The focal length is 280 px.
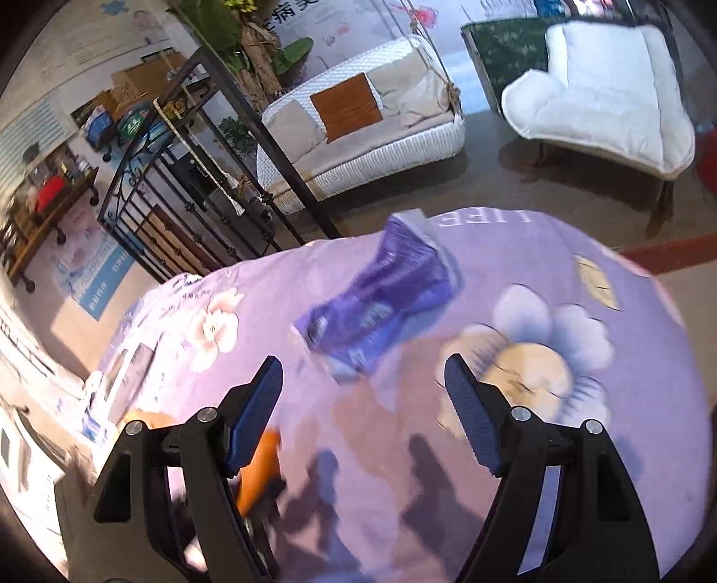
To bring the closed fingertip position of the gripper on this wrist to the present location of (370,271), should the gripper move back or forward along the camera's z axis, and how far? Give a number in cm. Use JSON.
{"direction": "forward", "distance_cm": 7.3}

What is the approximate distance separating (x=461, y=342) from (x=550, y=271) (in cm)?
9.8

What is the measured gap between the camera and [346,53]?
1622 mm

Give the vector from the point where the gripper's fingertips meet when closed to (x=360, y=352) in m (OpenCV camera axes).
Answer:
(-0.004, 0.014, 0.096)

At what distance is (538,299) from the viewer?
18.7 centimetres

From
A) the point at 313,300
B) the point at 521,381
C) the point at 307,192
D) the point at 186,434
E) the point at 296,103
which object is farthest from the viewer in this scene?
the point at 296,103

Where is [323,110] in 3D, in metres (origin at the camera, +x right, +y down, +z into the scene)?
(-0.246, -1.082, 1.391)

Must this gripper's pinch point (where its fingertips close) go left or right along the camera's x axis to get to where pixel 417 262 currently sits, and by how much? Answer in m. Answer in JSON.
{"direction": "right", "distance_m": 0.037}

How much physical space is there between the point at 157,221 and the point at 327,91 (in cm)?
117.9

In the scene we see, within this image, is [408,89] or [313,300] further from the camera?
[408,89]

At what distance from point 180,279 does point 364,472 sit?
770mm

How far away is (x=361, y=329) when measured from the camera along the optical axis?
0.696ft

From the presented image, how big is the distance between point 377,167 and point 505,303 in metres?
1.08

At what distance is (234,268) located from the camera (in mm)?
545

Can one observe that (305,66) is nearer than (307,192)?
No

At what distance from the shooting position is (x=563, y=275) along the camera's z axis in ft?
0.60

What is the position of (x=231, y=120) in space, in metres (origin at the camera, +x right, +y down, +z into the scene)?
(-1.192, -1.526, 1.934)

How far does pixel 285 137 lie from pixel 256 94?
2.040ft

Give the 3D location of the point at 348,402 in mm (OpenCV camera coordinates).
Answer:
(-13, 97, 226)

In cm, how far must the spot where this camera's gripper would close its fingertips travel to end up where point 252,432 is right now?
6.5

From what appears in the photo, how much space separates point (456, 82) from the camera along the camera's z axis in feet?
5.26

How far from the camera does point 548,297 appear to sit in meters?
0.18

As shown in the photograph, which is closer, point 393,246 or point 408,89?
point 393,246

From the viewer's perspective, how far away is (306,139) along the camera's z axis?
149.5cm

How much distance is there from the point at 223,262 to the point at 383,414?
1.14 metres

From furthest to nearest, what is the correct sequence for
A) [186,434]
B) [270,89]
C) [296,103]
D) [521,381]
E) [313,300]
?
[270,89] > [296,103] > [313,300] > [521,381] > [186,434]

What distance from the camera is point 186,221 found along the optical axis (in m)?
0.99
